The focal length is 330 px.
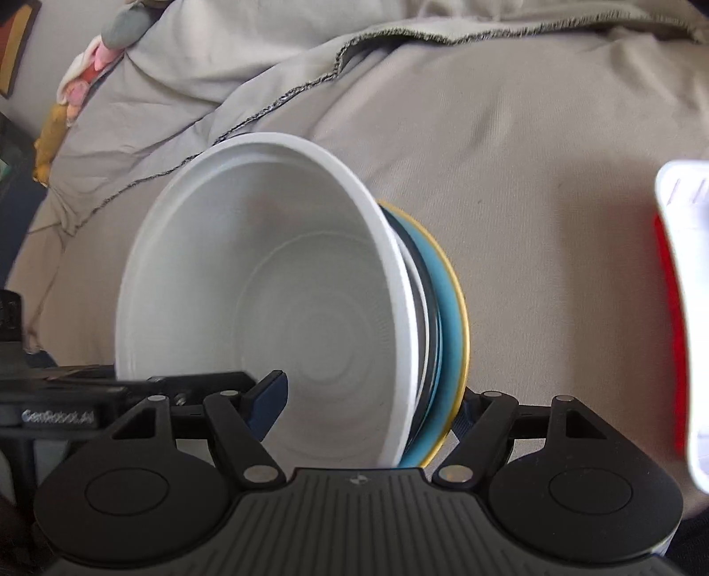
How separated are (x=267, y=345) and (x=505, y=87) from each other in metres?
0.290

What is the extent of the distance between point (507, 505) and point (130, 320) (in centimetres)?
15.4

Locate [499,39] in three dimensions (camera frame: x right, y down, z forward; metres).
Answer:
(0.165, -0.305, 0.272)

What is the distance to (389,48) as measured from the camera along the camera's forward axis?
1.118 ft

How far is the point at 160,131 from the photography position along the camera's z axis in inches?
24.27

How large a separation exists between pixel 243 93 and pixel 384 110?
316 millimetres

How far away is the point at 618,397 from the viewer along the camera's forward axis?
0.401ft

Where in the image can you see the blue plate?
(450, 310)

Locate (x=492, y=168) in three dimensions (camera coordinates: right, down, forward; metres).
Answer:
(0.094, -0.093, 0.208)

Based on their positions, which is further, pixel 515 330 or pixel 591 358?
pixel 515 330

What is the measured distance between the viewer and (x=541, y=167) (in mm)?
190

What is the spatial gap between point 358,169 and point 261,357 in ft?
0.613

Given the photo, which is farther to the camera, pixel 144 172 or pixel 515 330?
pixel 144 172

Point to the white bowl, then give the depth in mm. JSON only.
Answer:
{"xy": [266, 301], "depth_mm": 146}

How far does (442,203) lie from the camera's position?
216mm

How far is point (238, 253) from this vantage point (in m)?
0.138

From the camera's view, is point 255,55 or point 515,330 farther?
point 255,55

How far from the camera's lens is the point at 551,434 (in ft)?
0.209

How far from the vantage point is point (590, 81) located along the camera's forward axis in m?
0.195
